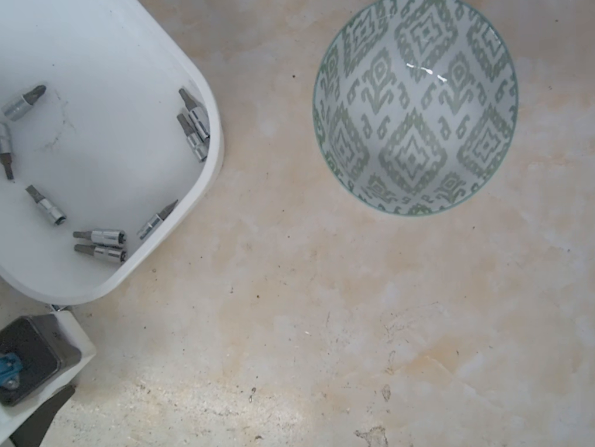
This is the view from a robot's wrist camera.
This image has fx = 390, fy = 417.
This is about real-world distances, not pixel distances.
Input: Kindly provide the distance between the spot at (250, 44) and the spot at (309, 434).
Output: about 276mm
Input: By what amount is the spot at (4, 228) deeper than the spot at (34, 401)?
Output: about 86mm
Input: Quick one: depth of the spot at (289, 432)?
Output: about 303mm
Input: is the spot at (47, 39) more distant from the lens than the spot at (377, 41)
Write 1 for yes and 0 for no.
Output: 1
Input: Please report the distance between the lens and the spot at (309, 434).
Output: about 302mm
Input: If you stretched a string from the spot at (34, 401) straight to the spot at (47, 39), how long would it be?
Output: about 232mm
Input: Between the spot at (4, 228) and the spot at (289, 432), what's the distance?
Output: about 251mm
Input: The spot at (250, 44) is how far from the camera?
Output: about 287mm
